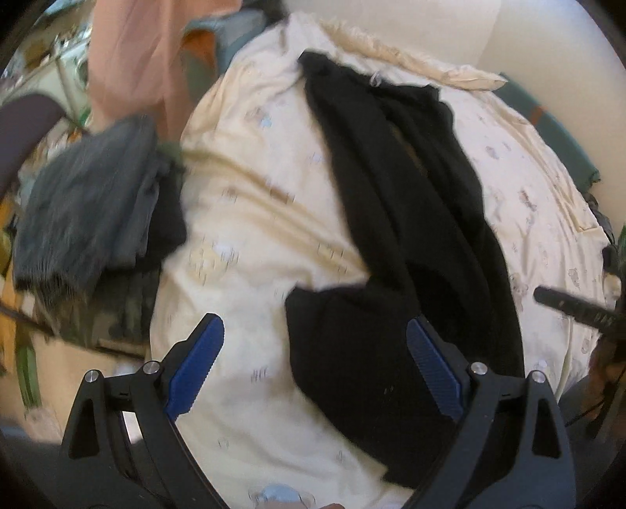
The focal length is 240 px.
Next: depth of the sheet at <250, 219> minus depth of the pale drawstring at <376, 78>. -22.0cm
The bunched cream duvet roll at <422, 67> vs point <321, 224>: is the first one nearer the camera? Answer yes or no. no
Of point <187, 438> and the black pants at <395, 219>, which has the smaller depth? point <187, 438>
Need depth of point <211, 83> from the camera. 33.7cm
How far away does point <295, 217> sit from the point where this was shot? 27.8cm
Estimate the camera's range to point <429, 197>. 30.2cm
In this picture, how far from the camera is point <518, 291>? 28.1cm
